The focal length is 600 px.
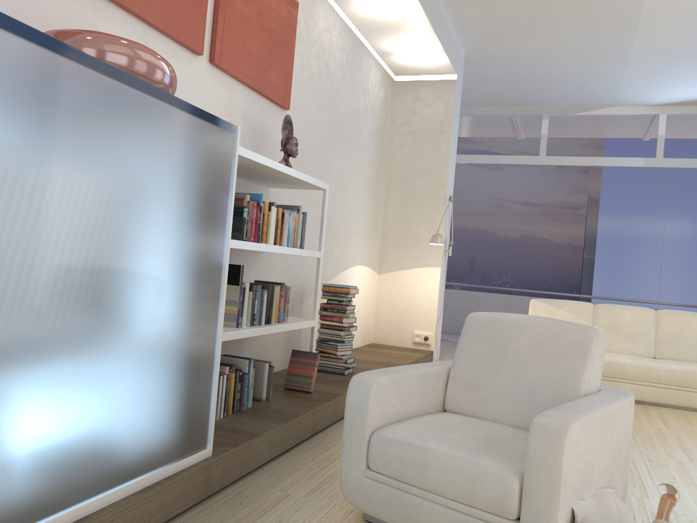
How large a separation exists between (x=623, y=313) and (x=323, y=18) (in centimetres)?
408

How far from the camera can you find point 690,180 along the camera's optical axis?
26.8ft

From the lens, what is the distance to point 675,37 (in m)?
6.05

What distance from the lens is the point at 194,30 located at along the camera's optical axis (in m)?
3.26

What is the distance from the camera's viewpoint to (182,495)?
232 centimetres

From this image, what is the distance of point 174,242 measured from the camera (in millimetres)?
2199

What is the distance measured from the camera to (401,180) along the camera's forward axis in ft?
22.5

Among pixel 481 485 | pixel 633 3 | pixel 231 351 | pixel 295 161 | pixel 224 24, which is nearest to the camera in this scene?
pixel 481 485

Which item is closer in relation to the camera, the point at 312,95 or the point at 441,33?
the point at 312,95

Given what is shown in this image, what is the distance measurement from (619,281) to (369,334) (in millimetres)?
3961

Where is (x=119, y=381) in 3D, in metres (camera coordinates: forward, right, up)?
(1.98, -0.75, -0.39)

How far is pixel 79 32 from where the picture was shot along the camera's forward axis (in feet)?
6.62

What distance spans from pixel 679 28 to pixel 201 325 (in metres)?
5.71

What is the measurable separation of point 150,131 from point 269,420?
1.74 metres

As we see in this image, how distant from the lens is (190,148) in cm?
225

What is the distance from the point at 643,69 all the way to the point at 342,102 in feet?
12.8

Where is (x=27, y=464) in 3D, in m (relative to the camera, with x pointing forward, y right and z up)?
(1.66, -0.88, -0.56)

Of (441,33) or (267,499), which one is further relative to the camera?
(441,33)

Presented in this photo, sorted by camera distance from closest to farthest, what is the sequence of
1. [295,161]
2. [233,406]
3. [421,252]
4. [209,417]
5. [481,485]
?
[481,485], [209,417], [233,406], [295,161], [421,252]

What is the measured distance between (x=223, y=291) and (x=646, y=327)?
4933mm

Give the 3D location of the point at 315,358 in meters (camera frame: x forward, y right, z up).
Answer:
(4.01, -0.22, -0.64)

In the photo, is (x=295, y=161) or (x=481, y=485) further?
(x=295, y=161)

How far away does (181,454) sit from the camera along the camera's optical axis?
2.34 metres
